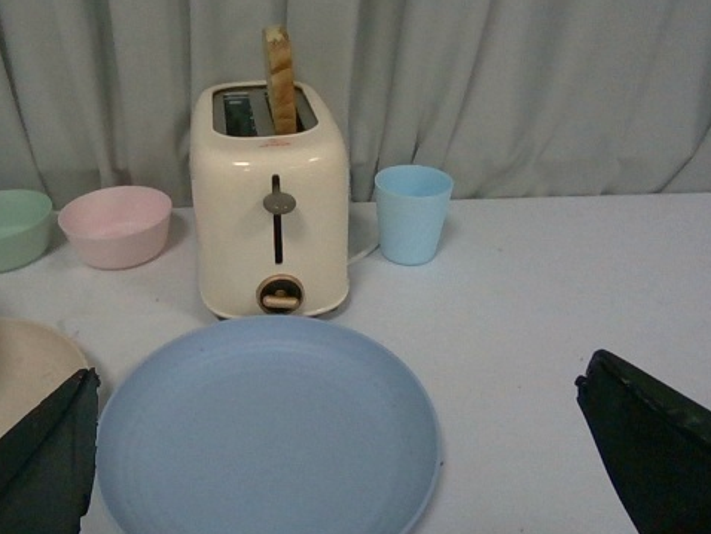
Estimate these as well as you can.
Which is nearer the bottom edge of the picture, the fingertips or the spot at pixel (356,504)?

the spot at pixel (356,504)

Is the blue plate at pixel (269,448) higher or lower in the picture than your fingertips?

lower

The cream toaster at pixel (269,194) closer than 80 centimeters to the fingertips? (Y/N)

Y

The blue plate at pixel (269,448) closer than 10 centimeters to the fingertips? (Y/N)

N

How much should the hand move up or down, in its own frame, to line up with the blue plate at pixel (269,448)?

down 25.7 centimeters

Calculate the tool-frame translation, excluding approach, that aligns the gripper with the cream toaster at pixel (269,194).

left 0.8 centimeters and down 13.0 centimeters

